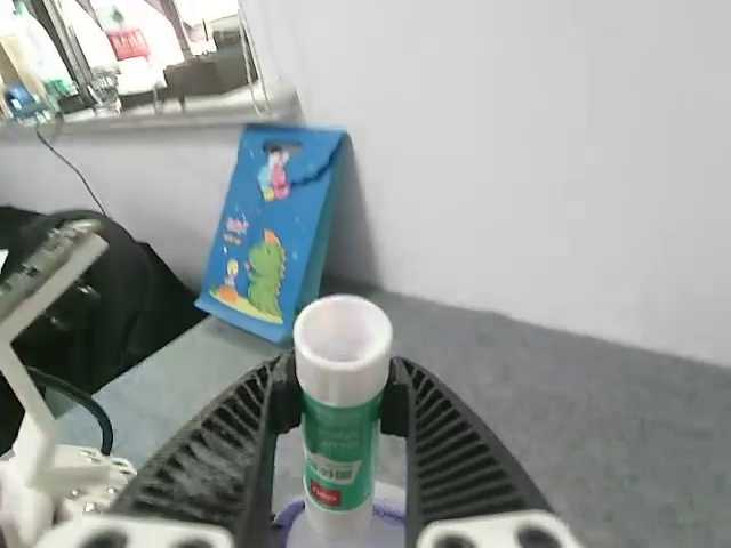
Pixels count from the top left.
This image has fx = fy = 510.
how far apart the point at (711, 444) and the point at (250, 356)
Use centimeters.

48.4 cm.

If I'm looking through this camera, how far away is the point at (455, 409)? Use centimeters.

10.5 cm.

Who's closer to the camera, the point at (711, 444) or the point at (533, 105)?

The point at (711, 444).

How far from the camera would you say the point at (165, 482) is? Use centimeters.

8.2 cm.

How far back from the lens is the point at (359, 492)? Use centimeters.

13.8 cm.

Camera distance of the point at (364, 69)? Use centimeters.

56.6 cm.

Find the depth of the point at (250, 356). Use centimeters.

64.5 cm.

